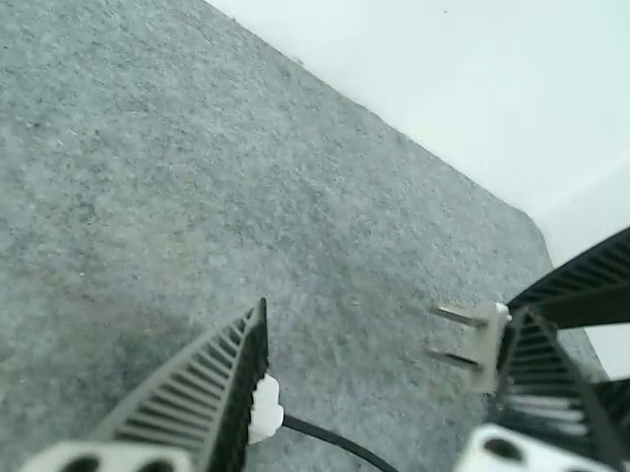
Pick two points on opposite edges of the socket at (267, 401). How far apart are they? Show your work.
Actual span ≈ 2.7 cm
Edges: (263, 439), (271, 377)
Span in pixels = sqrt((271 - 263)^2 + (439 - 377)^2) = 63 px
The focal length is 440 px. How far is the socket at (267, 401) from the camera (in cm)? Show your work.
Distance from the camera = focal length * actual span / span in pixels = 440 * 2.7 / 63 = 18.9 cm
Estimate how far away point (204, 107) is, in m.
0.314
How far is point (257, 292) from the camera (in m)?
0.258
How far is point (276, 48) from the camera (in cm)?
43.5
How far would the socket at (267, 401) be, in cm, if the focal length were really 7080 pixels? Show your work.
Distance from the camera = focal length * actual span / span in pixels = 7080 * 2.7 / 63 = 303.4 cm
